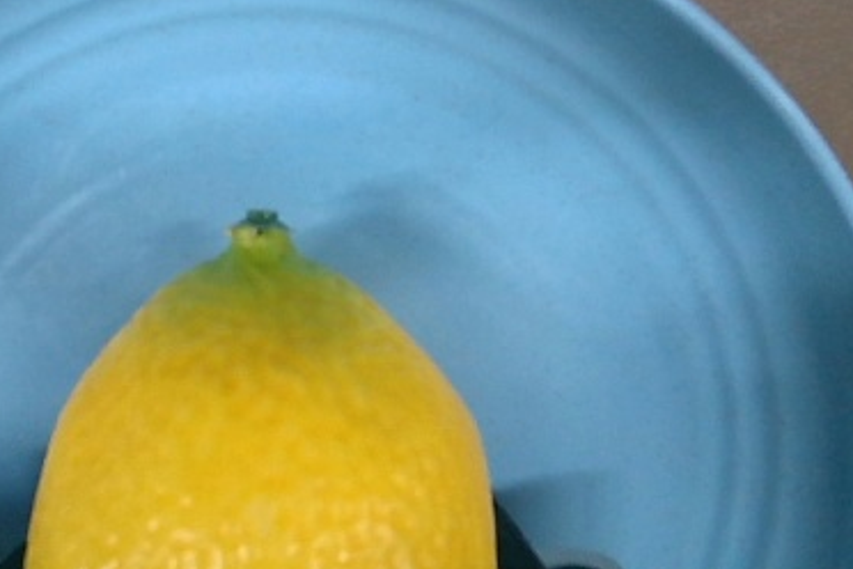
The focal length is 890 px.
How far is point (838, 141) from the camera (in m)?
0.146
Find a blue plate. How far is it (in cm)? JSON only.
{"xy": [24, 122], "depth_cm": 13.1}
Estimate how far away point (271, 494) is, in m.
0.096
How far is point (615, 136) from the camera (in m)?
0.128
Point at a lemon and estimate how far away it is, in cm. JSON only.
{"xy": [262, 519], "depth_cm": 9.5}
